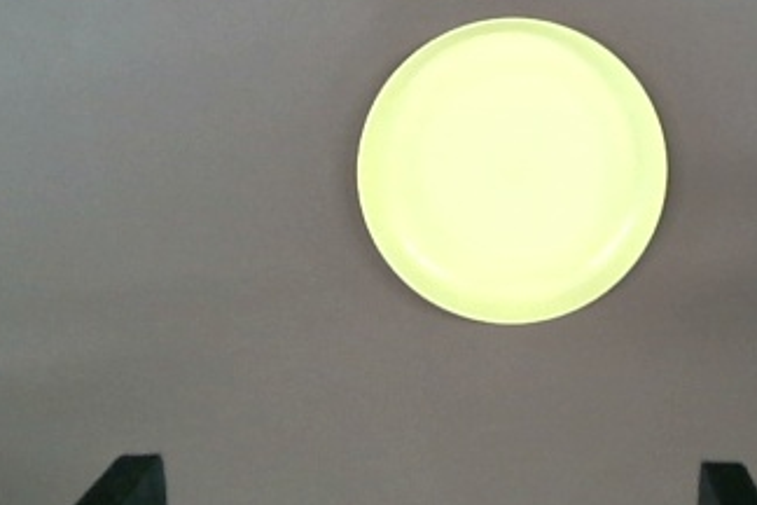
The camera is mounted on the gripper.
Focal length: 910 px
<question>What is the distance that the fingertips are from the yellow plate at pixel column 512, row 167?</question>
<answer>38.9 centimetres away.</answer>
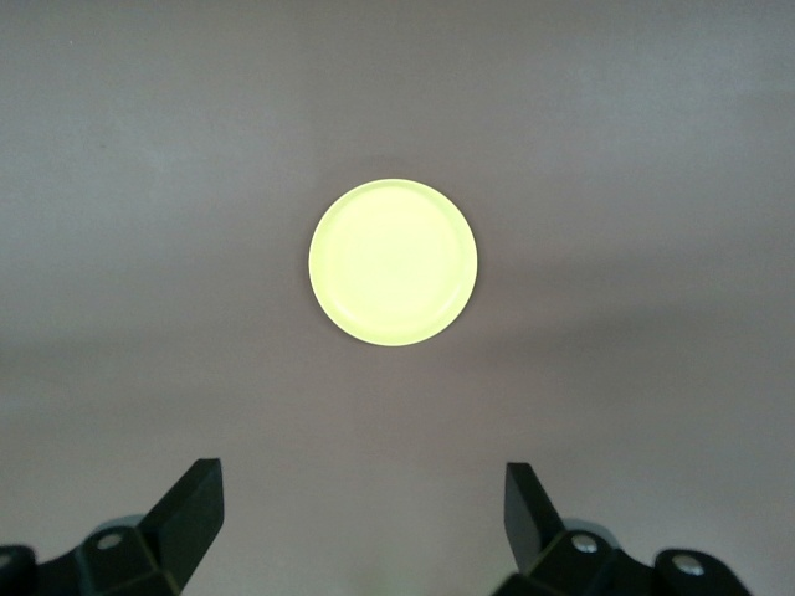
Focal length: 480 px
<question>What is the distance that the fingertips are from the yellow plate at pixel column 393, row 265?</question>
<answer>38.6 centimetres away.</answer>
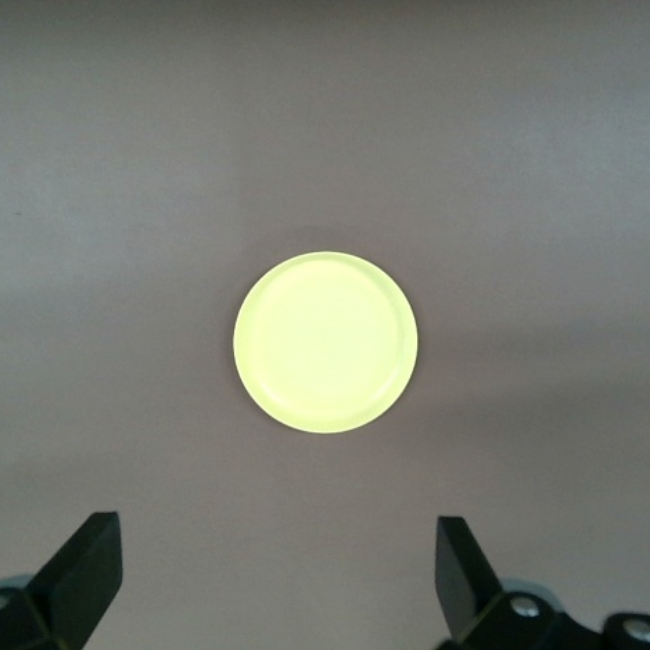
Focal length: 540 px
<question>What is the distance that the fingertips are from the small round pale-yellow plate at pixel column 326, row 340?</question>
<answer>38.8 centimetres away.</answer>
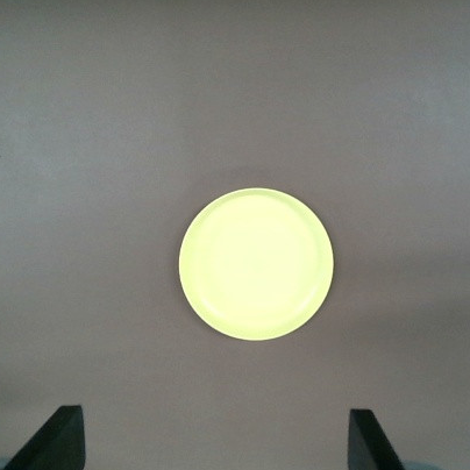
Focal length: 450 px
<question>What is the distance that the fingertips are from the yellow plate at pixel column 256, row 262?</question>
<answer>38.9 centimetres away.</answer>
